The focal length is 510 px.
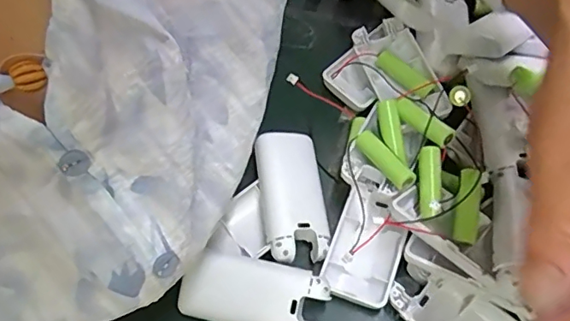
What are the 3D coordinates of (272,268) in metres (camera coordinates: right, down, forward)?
(-0.008, 0.070, 0.329)

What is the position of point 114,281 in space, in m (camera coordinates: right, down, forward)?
(-0.082, 0.058, 0.243)

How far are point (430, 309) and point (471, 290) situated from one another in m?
0.03

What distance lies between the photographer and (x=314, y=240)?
0.34m

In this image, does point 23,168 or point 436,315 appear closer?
point 23,168

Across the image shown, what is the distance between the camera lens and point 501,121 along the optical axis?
0.36 metres

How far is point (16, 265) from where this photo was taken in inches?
9.11

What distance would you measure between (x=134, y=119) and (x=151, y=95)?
0.01 m

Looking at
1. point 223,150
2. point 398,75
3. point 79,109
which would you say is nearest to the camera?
point 79,109

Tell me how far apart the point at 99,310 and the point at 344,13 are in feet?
1.05

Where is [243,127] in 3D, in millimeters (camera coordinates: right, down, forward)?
(-23, -18, 281)

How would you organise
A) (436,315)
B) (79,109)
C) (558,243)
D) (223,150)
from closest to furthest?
(558,243) → (79,109) → (223,150) → (436,315)

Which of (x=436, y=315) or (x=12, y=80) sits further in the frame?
(x=436, y=315)

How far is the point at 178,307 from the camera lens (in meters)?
0.33

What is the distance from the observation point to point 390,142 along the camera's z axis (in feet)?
1.17

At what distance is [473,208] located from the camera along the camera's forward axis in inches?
12.86

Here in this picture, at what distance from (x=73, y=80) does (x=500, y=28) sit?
0.33 m

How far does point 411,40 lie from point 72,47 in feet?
0.90

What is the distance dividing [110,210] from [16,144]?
0.171 feet

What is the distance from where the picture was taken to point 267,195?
1.170 ft

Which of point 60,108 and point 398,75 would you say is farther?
point 398,75

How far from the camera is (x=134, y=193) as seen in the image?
24.4 cm

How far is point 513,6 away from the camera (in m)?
0.28
